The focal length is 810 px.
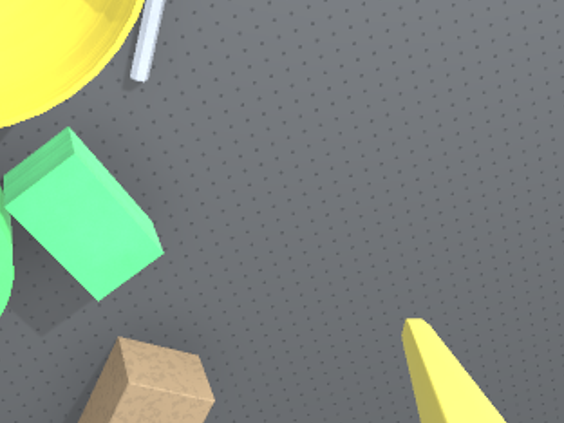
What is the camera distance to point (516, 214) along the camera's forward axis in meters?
0.542

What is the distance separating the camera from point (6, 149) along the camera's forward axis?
41.3 cm

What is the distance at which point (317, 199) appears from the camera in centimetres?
49.0

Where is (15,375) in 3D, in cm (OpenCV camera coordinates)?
(-16.1, 10.0, 48.0)

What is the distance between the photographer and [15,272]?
17.64 inches

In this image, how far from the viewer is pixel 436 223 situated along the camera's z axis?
0.526 m

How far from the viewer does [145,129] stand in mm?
434

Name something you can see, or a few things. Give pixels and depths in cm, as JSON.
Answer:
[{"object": "box", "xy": [140, 422], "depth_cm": 46.9}]

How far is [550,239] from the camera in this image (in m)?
0.561

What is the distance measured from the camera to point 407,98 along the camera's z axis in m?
0.477

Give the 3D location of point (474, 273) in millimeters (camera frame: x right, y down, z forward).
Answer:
(124, 40, 555)
